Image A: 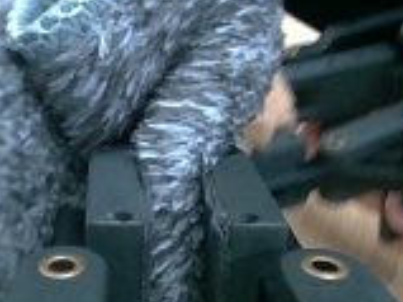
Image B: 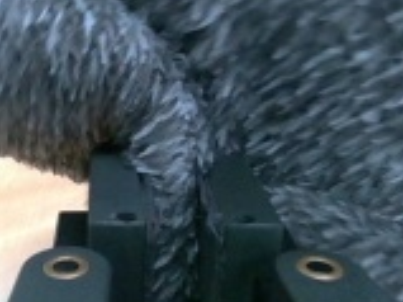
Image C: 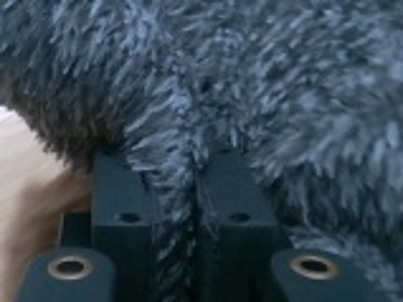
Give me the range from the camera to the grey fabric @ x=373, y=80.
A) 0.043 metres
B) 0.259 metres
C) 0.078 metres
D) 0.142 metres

D

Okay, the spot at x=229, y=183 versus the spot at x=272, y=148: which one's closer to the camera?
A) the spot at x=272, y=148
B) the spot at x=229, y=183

B

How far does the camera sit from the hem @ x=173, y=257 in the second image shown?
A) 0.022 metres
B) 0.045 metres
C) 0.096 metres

C

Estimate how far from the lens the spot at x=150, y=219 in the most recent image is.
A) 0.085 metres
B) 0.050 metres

A

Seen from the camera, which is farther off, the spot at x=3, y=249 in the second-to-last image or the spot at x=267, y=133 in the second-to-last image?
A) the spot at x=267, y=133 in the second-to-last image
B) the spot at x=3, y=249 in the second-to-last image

B

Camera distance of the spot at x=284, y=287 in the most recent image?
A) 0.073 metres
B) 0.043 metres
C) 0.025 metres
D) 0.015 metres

A

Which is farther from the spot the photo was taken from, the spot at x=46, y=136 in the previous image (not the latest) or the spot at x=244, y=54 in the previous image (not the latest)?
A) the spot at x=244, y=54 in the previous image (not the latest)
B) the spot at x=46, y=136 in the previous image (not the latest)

A

